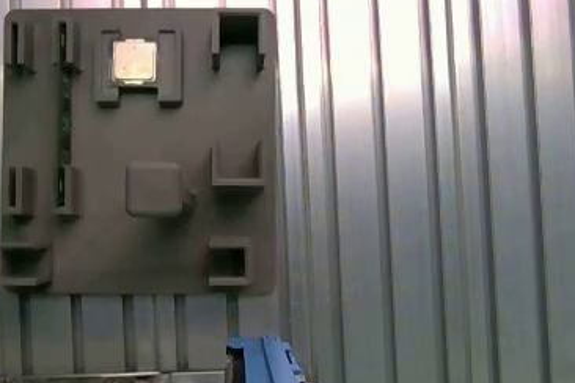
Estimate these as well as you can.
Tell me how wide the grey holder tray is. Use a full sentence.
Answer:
The grey holder tray is approximately 20.5 cm in width.
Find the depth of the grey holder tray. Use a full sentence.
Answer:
In camera coordinates, the grey holder tray has a depth of 46.8 cm.
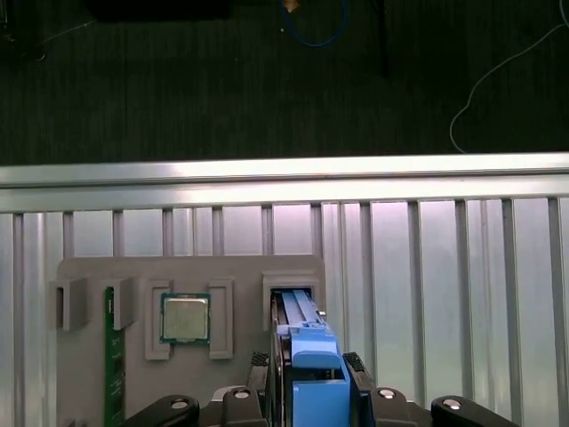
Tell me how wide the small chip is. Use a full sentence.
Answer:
The small chip is approximately 3.4 cm in width.
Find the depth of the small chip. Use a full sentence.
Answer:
In camera coordinates, the small chip has a depth of 26.0 cm.
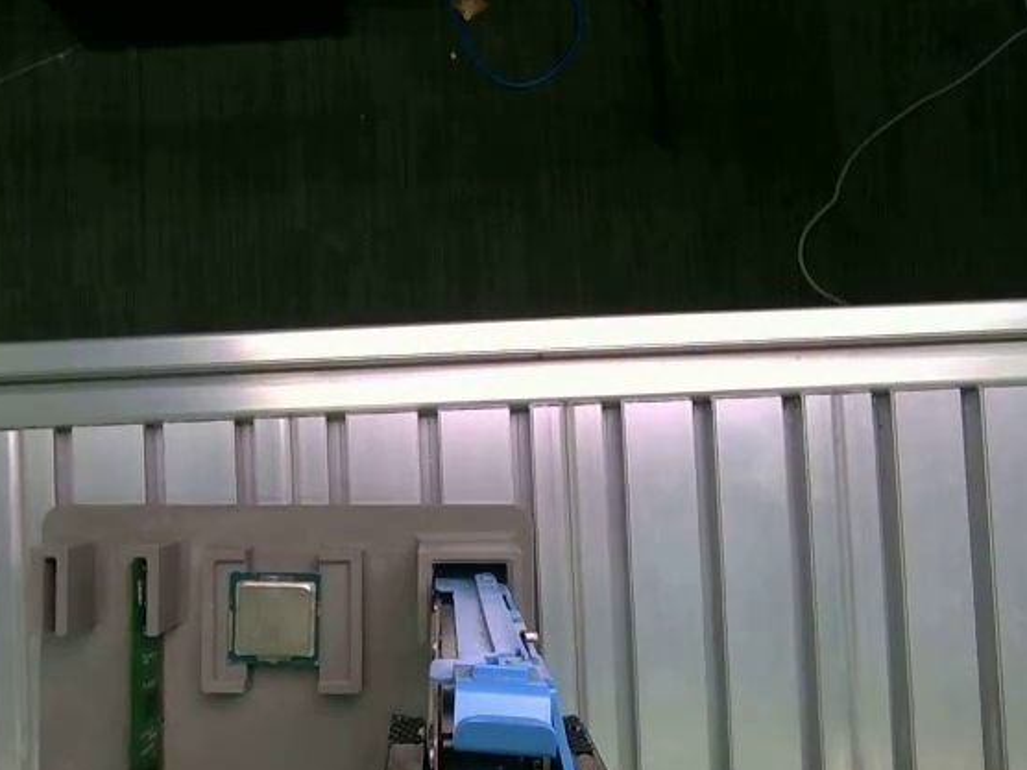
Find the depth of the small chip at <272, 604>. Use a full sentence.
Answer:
In camera coordinates, the small chip at <272, 604> has a depth of 29.3 cm.
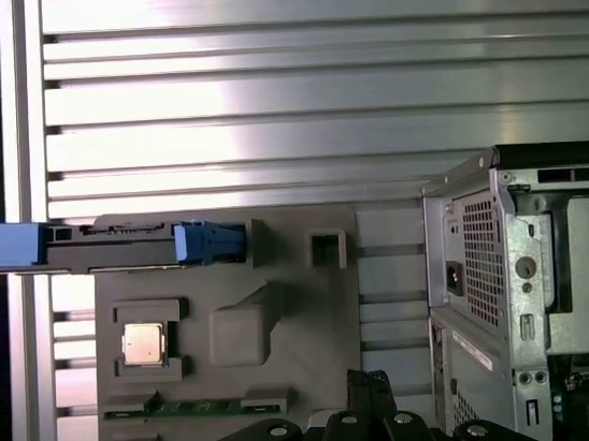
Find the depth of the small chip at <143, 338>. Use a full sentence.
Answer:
In camera coordinates, the small chip at <143, 338> has a depth of 33.6 cm.
